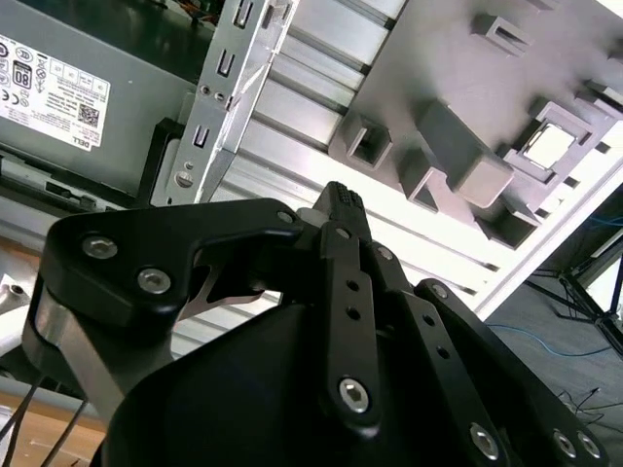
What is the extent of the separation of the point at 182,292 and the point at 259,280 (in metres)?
0.039

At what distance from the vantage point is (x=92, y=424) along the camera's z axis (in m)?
0.867

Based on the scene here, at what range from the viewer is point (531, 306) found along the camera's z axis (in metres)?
1.580

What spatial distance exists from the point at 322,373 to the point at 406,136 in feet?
1.062

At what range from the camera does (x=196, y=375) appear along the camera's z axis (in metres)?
0.063

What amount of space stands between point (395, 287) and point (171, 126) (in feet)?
0.479

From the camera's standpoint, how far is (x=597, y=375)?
179.9cm

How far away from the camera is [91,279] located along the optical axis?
68mm

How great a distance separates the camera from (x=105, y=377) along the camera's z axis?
0.218 feet

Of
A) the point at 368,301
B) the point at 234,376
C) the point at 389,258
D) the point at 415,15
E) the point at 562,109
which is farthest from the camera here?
the point at 562,109

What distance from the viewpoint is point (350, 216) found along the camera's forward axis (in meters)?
0.143

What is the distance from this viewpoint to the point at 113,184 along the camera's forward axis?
0.730ft

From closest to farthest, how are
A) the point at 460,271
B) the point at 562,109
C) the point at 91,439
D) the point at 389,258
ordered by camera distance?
the point at 389,258, the point at 562,109, the point at 460,271, the point at 91,439

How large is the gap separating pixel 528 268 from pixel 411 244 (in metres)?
0.140

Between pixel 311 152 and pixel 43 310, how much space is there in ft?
1.031

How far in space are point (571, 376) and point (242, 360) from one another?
224.2cm

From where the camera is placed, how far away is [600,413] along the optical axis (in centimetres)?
195.7

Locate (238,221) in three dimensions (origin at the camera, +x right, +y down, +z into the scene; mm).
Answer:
(-19, -3, 103)

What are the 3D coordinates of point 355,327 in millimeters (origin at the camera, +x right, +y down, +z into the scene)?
(9, 20, 80)

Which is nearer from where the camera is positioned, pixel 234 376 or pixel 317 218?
pixel 234 376

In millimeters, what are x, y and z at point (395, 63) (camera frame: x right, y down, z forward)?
(72, -142, 324)

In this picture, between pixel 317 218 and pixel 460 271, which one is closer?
pixel 317 218

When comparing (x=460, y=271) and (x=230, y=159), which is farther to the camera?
(x=460, y=271)
